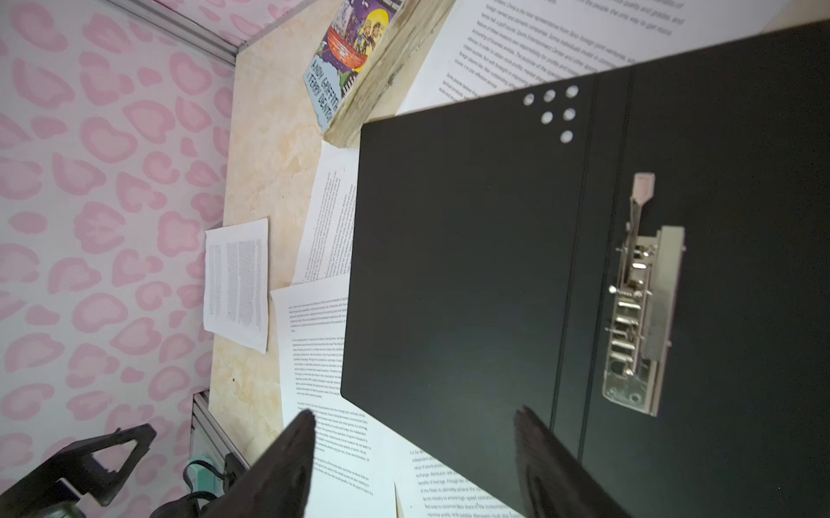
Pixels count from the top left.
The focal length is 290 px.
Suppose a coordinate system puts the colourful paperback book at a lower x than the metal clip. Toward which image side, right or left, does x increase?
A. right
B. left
A
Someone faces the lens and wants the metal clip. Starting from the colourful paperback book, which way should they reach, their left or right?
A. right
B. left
B
